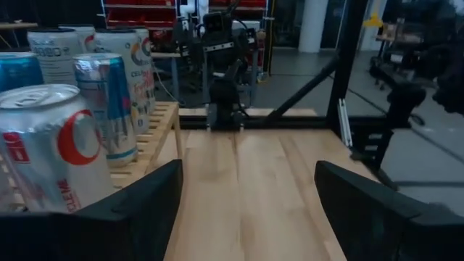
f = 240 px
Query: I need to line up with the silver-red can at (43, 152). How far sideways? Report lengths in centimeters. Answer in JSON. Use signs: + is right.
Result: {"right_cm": -14.2}
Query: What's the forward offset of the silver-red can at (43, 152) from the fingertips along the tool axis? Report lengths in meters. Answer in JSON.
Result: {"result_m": 0.050}
